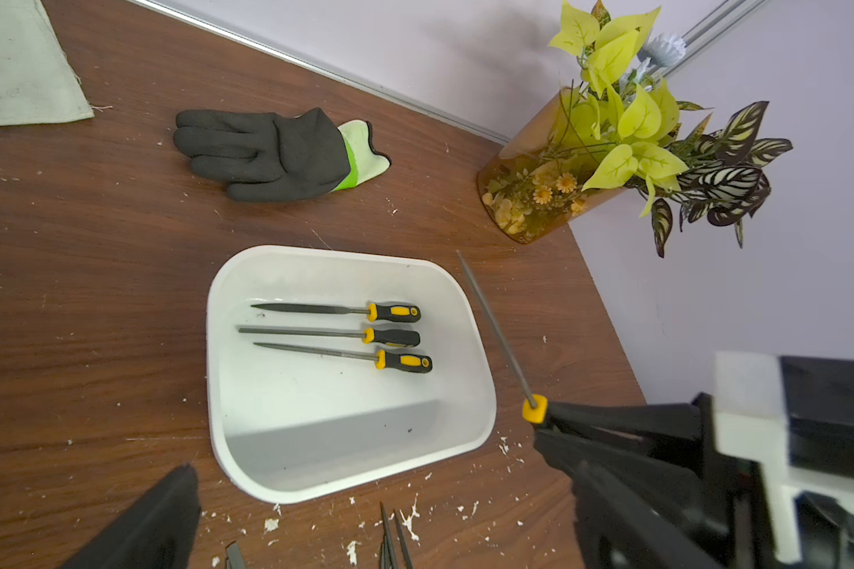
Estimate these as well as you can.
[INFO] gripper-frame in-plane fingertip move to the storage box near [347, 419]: left: 2.9 centimetres and down: 17.8 centimetres
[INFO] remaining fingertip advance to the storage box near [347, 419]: 17.4 centimetres
